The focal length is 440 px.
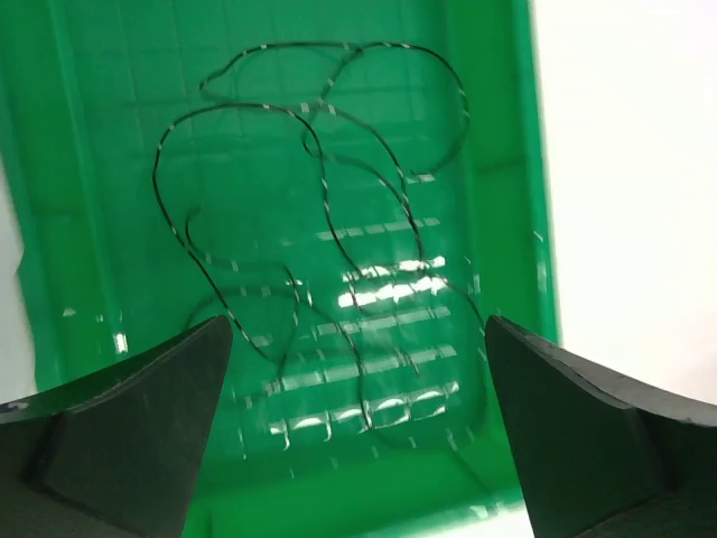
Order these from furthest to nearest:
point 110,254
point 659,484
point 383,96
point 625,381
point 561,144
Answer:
point 561,144
point 383,96
point 110,254
point 625,381
point 659,484

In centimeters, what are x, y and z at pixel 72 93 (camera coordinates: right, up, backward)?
(-13.7, 9.4, -22.2)

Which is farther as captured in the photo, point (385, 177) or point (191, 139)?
point (385, 177)

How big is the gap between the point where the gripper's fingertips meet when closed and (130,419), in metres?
0.07

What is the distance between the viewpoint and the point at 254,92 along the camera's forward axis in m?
0.24

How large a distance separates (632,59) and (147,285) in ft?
1.15

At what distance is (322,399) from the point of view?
0.868 feet

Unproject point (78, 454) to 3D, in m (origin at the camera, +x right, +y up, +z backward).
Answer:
(-0.044, -0.029, -0.073)

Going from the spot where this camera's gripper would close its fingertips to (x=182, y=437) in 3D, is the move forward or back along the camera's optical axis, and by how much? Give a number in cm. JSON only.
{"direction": "back", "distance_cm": 3.7}

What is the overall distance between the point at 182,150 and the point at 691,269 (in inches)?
14.30

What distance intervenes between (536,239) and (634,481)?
175 mm

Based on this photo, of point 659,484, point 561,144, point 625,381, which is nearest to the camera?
point 659,484

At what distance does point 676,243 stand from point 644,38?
0.15 metres

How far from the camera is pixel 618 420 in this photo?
7.2 centimetres

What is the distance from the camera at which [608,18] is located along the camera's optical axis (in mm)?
289

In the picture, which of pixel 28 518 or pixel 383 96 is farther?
pixel 383 96

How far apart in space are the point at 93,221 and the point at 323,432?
173 mm

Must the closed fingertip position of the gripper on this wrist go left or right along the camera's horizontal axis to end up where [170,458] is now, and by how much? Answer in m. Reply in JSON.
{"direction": "left", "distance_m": 0.040}

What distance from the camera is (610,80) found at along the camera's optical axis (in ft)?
0.96

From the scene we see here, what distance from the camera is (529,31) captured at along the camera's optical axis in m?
0.21

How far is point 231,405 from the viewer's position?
25.4 centimetres

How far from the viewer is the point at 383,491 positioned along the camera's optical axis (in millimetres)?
247

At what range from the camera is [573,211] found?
0.964 ft

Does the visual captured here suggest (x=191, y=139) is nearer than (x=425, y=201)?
Yes

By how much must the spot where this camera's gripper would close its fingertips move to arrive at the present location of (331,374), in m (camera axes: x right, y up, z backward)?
(-0.007, -0.040, -0.115)

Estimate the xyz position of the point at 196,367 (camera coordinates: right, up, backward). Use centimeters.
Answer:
(-4.1, -2.4, -12.1)

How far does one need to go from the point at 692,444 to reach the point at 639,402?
20 millimetres
